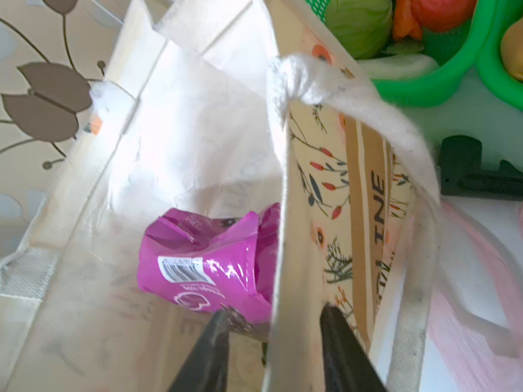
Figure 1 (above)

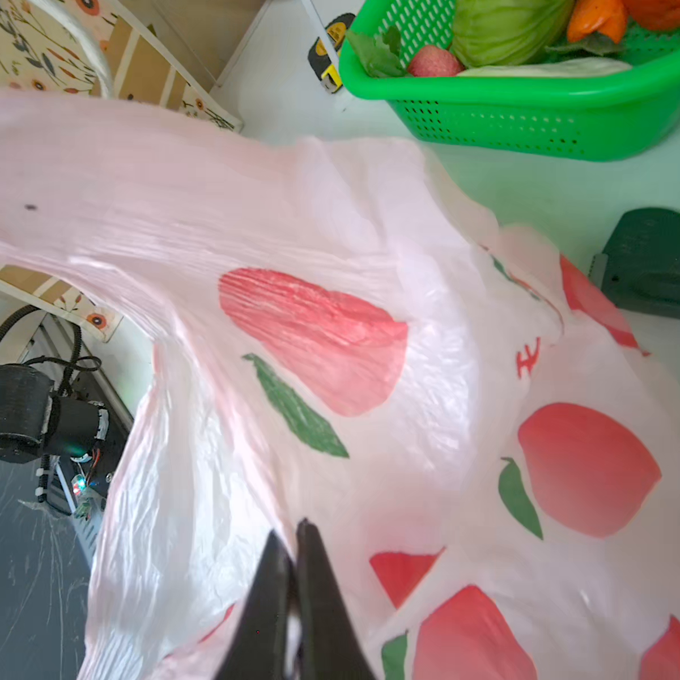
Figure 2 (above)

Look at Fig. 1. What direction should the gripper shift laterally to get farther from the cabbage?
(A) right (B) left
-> B
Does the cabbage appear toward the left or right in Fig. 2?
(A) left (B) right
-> B
